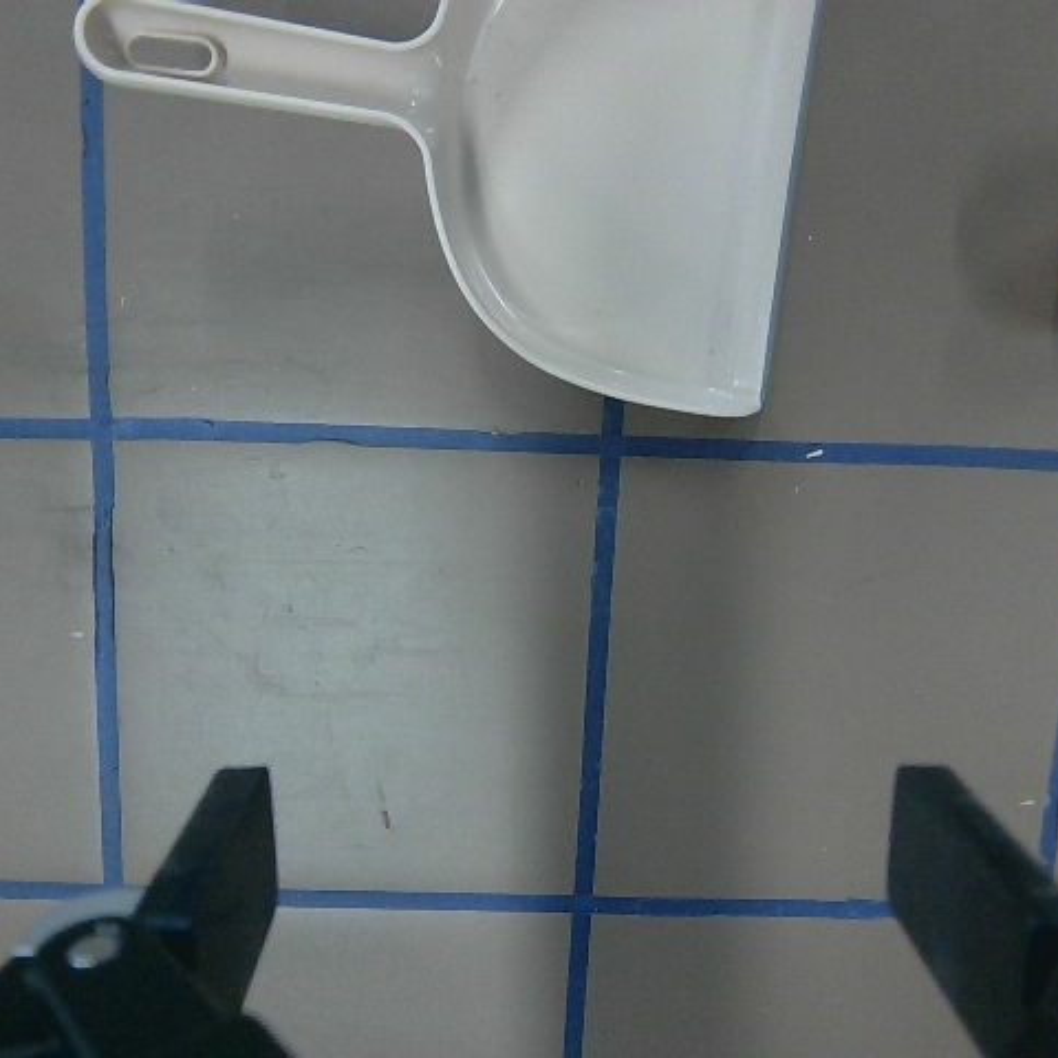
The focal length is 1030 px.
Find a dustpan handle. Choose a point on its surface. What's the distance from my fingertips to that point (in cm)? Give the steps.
Where the fingertips would meet: pixel (583, 776), depth ≈ 15.9 cm
Dustpan handle: pixel (162, 45), depth ≈ 38.5 cm
Ahead = object depth - fingertip depth = 38.5 - 15.9 = 22.6 cm
Right of the fingertips ≈ -14.1 cm
Down from the fingertips ≈ -21.9 cm
Total distance = √(ahead² + right² + down²) = √(22.6² + (-14.1)² + (-21.9)²) = 34.5 cm
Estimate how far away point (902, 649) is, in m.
0.507
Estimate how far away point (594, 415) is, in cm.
48.3
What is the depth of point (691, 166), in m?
0.461
